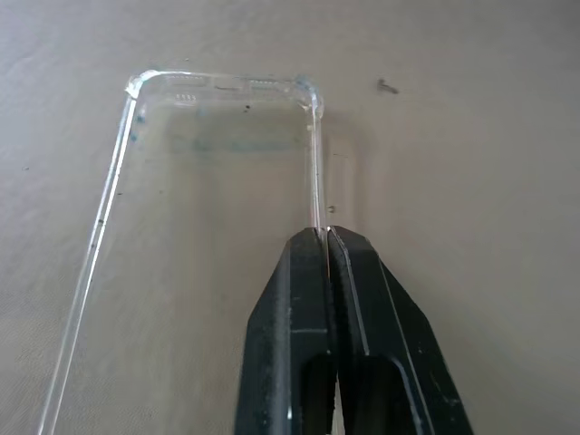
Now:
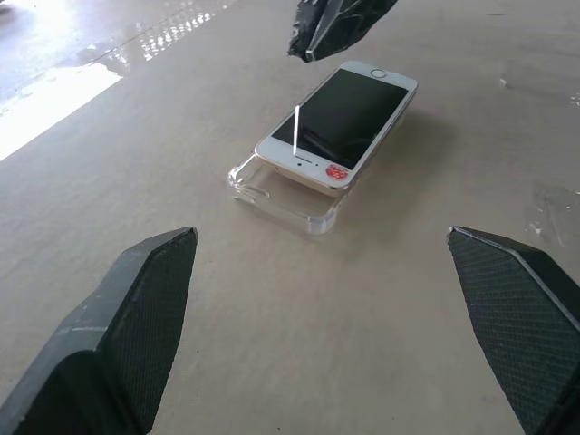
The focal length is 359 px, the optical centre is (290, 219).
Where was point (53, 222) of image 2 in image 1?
out of view
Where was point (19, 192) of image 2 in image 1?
out of view
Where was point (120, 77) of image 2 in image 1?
out of view
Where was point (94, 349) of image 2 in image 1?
on the gripper
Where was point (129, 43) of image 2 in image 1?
out of view
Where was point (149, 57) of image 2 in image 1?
out of view
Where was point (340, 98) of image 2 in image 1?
out of view
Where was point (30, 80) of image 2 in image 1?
out of view
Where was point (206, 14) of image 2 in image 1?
out of view
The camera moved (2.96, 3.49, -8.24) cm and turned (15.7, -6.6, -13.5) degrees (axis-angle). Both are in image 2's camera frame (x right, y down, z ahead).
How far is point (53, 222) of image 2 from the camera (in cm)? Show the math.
Match in image 1: out of view, so can't triangulate
Depth by eye ≈ 17.5 cm
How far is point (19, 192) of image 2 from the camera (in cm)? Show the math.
Match in image 1: out of view, so can't triangulate
Depth by eye ≈ 18.7 cm
